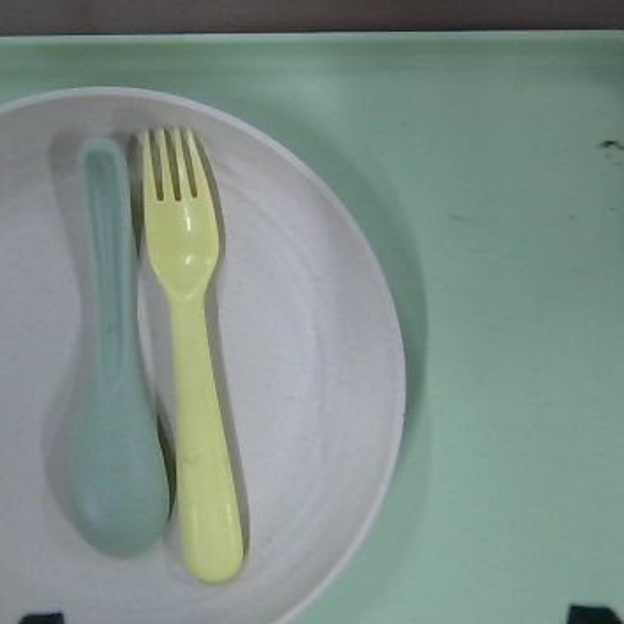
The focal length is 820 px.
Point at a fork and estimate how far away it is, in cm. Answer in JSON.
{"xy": [182, 230], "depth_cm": 28.4}
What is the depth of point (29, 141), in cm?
27.8
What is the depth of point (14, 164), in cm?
28.2
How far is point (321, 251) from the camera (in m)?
0.29
